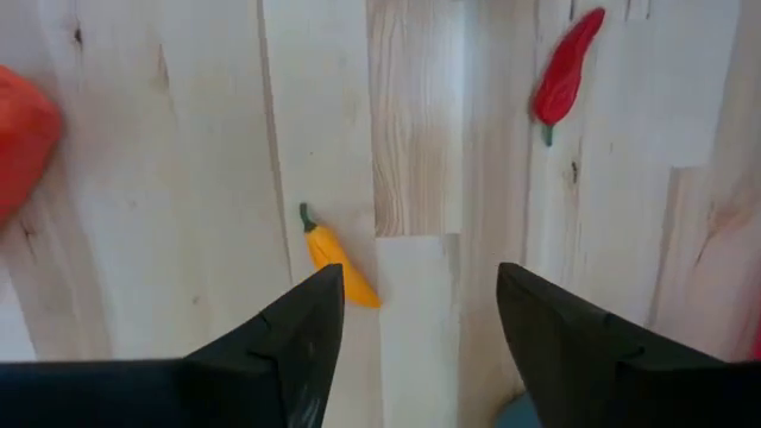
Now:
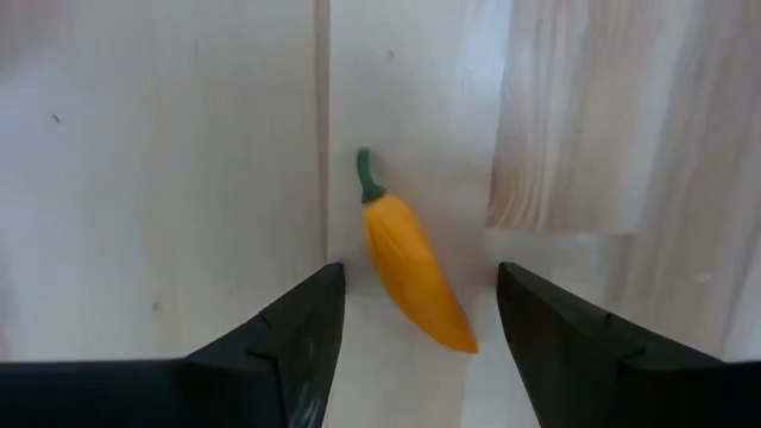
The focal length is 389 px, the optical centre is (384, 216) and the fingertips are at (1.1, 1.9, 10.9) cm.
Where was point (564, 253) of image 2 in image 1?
[421, 249]
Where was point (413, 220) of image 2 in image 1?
[333, 239]
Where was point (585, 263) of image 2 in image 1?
[434, 252]
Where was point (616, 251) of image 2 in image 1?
[451, 244]
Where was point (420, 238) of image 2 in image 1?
[337, 248]
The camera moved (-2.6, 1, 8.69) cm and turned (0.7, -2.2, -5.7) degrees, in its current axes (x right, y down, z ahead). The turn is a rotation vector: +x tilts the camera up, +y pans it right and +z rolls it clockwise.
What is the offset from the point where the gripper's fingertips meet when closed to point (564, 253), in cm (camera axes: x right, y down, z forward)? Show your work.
Match in image 1: (421, 249)
Lens distortion: small
Corrected for the turn = (421, 249) rotated by (-0.7, 2.2, 5.7) degrees = (432, 258)
Disparity in x = 432 − 564 = -132 px
Pixels from centre = 432 − 384 = 48 px
Depth = (focal length × move right − pixels from centre × move ahead) ÷ disparity = (389 × (-2.6) − 48 × 8.69) ÷ (-132) = (-1011.4 − 417.12) ÷ (-132) = -1428.52 ÷ (-132) = 10.8 cm
Right of the camera = (x − centre x) × depth ÷ focal length = (564 − 384) × 10.8 ÷ 389 = 5.0 cm
Down from the camera = (y − centre y) × depth ÷ focal length = (253 − 216) × 10.8 ÷ 389 = 1.0 cm
From the fingertips = (right, down, depth) − fingertips = (5.0, 1.0, 10.8) − (1.1, 1.9, 10.9) = (3.9, -0.9, -0.1) cm
Would closing now pinch that exact spot? maybe
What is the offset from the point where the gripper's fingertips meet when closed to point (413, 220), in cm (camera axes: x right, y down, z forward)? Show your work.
Match in image 1: (333, 239)
Lens distortion: small
Corrected for the turn = (333, 239) rotated by (-0.7, 2.2, 5.7) degrees = (346, 239)
Disparity in x = 346 − 413 = -67 px
Pixels from centre = 346 − 384 = -38 px
Depth = (focal length × move right − pixels from centre × move ahead) ÷ disparity = (389 × (-2.6) − (-38) × 8.69) ÷ (-67) = (-1011.4 − (-330.22)) ÷ (-67) = -681.18 ÷ (-67) = 10.2 cm
Right of the camera = (x − centre x) × depth ÷ focal length = (413 − 384) × 10.2 ÷ 389 = 0.8 cm
Down from the camera = (y − centre y) × depth ÷ focal length = (220 − 216) × 10.2 ÷ 389 = 0.1 cm
From the fingertips = (right, down, depth) − fingertips = (0.8, 0.1, 10.2) − (1.1, 1.9, 10.9) = (-0.3, -1.8, -0.7) cm
Would closing now pinch that exact spot? no
